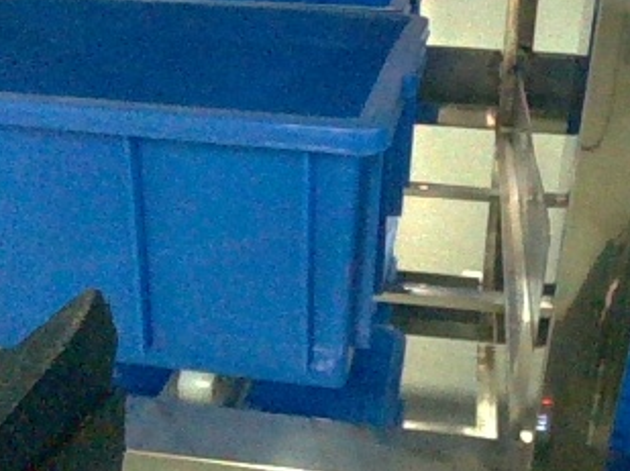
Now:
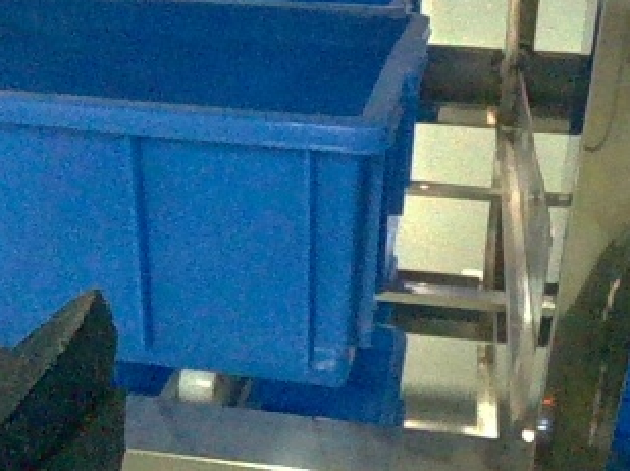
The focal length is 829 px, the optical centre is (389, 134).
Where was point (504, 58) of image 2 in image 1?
[503, 59]
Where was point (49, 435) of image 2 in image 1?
on the gripper
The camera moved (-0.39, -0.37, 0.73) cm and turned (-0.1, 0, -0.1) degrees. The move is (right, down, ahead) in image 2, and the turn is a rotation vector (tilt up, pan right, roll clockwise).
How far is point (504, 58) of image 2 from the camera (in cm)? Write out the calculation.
Same point in image 1: (503, 59)
Lens distortion: small
Corrected for the turn = (503, 59) rotated by (0.1, 0, 0.1) degrees = (503, 58)
Shift in x = 503 − 504 = -1 px, too small to triangulate
Estimated depth ≈ 112.3 cm
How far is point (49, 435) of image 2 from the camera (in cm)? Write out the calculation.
Same point in image 1: it moves with the camera, so can't triangulate
Estimated depth ≈ 8.3 cm
